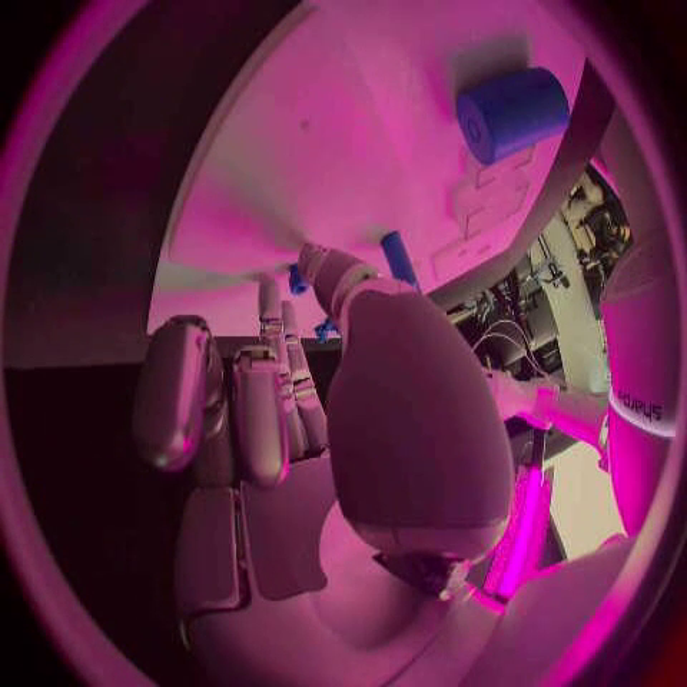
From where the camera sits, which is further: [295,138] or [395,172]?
[395,172]

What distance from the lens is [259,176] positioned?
0.07m

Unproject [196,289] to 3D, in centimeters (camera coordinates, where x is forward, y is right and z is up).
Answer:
(11.9, -10.6, 3.2)

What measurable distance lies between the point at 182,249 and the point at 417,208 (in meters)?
0.16

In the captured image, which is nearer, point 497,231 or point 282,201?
point 282,201

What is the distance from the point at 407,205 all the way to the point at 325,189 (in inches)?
2.61

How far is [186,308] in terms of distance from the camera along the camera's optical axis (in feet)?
0.42

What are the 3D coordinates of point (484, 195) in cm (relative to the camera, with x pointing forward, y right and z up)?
(10.8, 11.4, 9.3)

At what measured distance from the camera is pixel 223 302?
15.1cm

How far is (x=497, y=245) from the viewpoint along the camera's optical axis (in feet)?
0.77

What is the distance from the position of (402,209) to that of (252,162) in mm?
107

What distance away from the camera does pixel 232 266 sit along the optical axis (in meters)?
0.12

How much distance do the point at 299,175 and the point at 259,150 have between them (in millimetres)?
24

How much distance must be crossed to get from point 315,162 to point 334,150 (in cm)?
1.0

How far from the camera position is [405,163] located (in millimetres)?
91

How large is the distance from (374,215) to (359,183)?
0.101 ft

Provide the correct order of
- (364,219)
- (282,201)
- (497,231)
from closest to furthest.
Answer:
(282,201)
(364,219)
(497,231)

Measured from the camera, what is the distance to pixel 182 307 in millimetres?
125

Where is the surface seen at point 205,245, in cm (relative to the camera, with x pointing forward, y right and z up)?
(9.2, -7.8, 4.6)

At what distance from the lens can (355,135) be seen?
70 millimetres

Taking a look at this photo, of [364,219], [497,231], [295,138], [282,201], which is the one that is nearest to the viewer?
[295,138]

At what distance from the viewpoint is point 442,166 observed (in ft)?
0.31

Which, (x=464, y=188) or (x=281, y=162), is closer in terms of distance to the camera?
(x=281, y=162)
